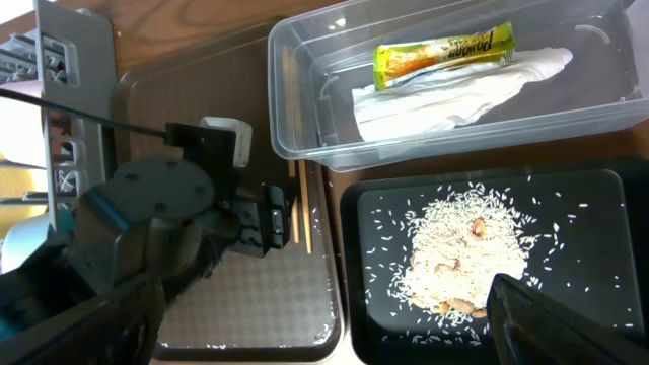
Need the vertical delta between the gripper's pointing axis and the brown tray @ (x=258, y=313) in gripper coordinates.
A) up: 24.4 cm B) down: 24.4 cm

B) down: 24.4 cm

The brown tray @ (x=258, y=313): how far in front of the fingers, along the direction the hand points?
A) 63.0 cm B) 37.8 cm C) 22.6 cm D) 13.6 cm

C) 22.6 cm

The brown tray @ (x=258, y=313), relative to the gripper: left side or right side?
A) right B) left

B) left

